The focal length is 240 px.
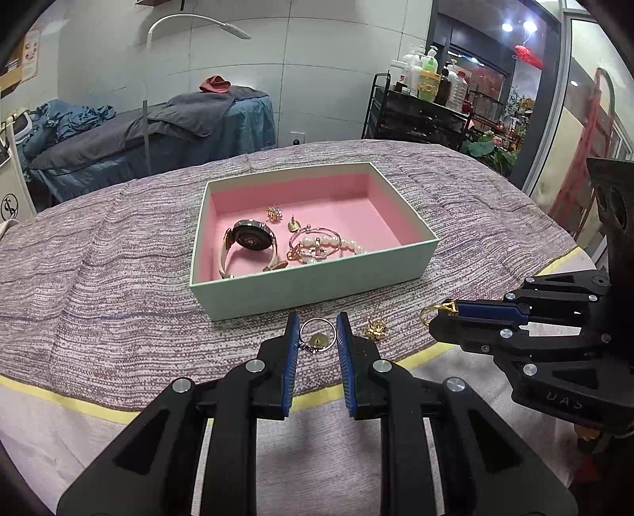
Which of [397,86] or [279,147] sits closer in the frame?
[397,86]

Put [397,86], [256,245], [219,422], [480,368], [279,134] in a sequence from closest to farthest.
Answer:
[219,422]
[480,368]
[256,245]
[397,86]
[279,134]

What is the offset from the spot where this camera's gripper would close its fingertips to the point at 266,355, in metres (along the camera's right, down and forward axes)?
(-0.019, 0.004, -0.043)

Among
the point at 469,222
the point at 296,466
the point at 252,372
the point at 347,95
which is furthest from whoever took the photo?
the point at 347,95

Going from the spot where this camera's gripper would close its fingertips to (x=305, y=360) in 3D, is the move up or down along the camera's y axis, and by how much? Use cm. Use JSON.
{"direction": "down", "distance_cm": 4.0}

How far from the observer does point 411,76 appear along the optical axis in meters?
0.69

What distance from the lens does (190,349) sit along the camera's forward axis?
0.522 feet

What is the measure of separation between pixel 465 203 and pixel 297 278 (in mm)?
296

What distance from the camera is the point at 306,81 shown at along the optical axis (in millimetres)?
1051

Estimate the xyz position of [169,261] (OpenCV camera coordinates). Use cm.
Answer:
(-15.3, 0.6, 22.0)

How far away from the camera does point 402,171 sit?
1.220ft

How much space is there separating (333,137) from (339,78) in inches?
14.01

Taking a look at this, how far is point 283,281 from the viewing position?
6.58 inches

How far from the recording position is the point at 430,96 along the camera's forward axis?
2.184 feet

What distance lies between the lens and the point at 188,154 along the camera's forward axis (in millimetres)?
679

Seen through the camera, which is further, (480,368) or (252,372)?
(480,368)

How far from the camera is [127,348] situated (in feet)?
0.47

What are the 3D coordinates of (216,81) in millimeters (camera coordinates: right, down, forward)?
(-358, -623, 654)

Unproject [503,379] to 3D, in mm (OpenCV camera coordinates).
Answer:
(153, 100, 135)

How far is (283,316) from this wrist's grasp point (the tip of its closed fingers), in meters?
0.07

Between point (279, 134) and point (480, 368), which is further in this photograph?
point (279, 134)

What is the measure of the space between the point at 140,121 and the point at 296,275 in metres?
0.86

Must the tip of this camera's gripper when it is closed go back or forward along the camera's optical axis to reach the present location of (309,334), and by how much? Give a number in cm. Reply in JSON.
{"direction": "forward", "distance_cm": 4.8}

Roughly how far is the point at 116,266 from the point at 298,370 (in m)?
0.21

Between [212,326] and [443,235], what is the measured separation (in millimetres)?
263

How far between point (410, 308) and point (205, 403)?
17.6 centimetres

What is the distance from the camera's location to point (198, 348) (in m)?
0.16
